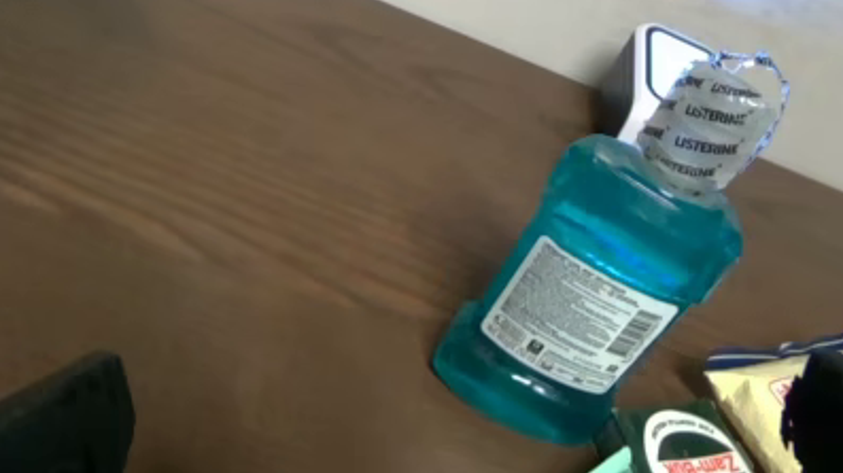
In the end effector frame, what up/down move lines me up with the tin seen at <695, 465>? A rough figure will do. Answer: down 17 cm
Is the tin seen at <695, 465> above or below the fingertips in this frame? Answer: below
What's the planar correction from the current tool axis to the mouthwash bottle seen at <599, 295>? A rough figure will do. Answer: right 5 cm, then down 9 cm
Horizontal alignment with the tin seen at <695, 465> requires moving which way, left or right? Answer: right
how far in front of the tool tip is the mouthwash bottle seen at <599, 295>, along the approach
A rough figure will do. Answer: 13 cm
